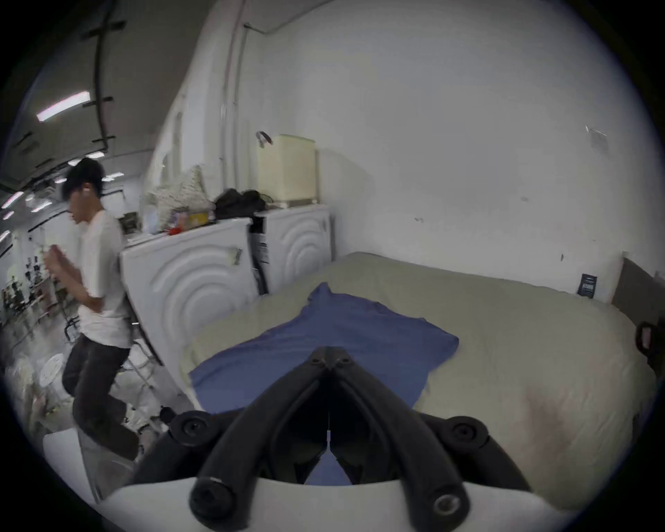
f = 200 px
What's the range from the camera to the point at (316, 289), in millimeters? About 823 mm from the camera.
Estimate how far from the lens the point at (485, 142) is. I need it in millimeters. Around 717 mm.
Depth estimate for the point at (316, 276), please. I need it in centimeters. Close to 98.2 cm.
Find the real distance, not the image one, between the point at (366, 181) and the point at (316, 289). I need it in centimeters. About 83.7 cm.
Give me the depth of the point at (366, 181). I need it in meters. About 1.226 m.
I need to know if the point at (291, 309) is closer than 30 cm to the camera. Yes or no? No.
